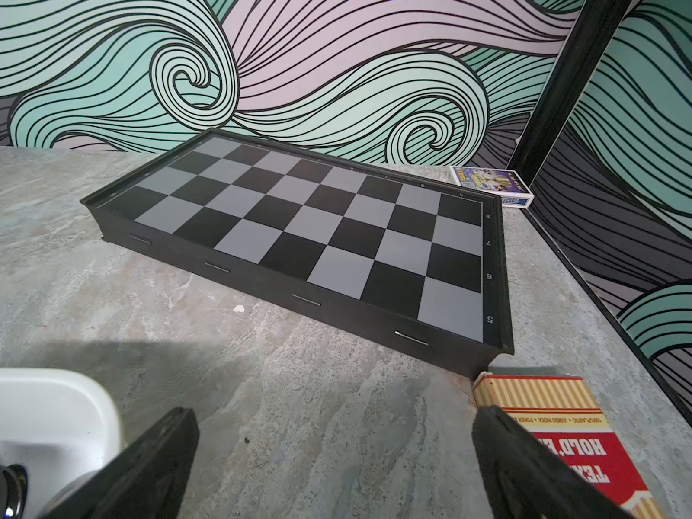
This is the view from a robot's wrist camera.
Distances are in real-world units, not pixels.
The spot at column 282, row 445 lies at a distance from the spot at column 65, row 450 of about four inches.
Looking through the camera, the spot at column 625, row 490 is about six inches away.
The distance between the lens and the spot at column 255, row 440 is six inches.
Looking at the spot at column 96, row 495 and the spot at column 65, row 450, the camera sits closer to the spot at column 96, row 495.
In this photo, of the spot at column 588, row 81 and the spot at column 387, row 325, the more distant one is the spot at column 588, row 81.
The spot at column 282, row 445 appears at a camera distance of six inches.
